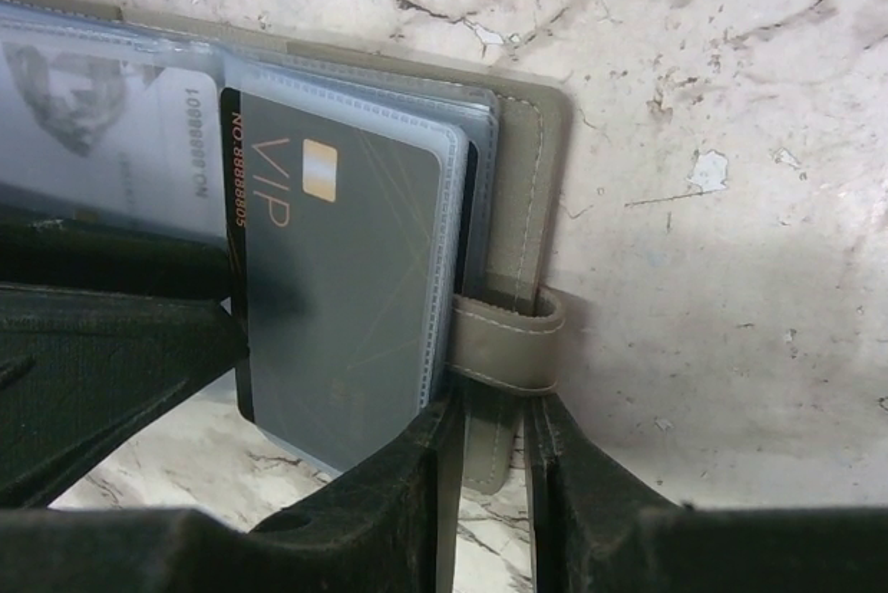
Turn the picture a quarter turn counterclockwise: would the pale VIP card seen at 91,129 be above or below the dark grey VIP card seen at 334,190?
below
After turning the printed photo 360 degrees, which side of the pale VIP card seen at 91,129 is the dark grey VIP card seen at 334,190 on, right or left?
right
